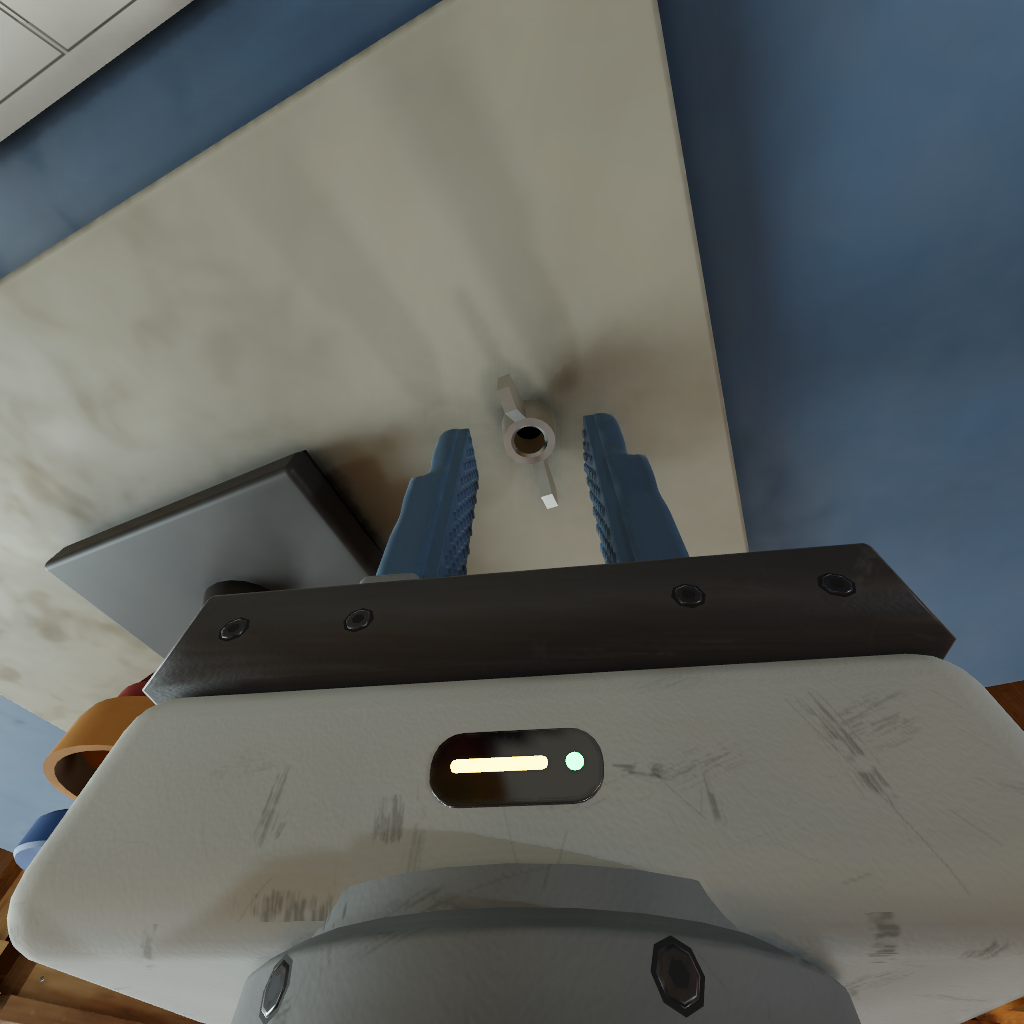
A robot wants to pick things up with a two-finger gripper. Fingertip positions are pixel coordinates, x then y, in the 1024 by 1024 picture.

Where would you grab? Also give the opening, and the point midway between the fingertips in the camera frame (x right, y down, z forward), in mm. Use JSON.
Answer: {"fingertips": [[475, 436], [584, 426]], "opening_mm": 39, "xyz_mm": [6, -29, 172]}

